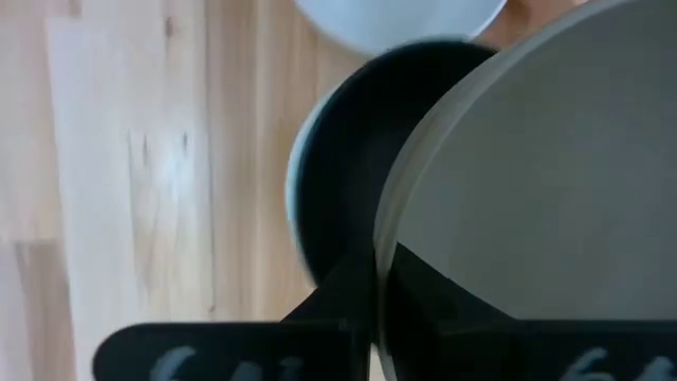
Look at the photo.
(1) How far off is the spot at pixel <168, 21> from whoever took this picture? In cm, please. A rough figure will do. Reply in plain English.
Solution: The range from the camera to the spot at pixel <168, 21> is 23 centimeters.
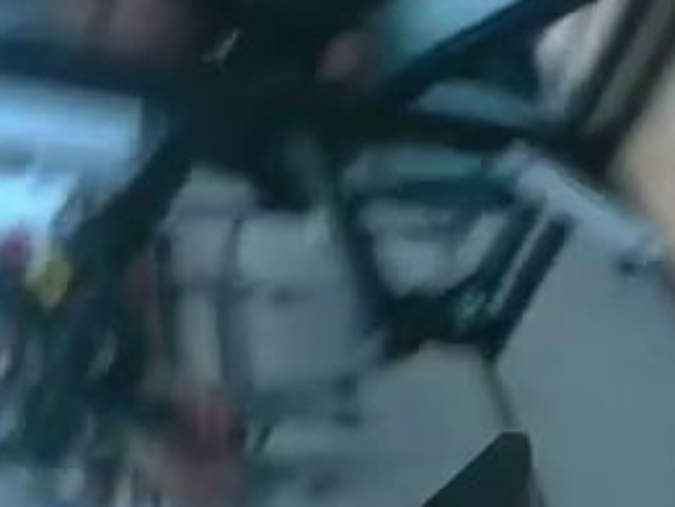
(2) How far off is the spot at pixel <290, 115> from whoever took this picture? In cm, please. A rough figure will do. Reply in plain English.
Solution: The range from the camera to the spot at pixel <290, 115> is 64 centimeters.
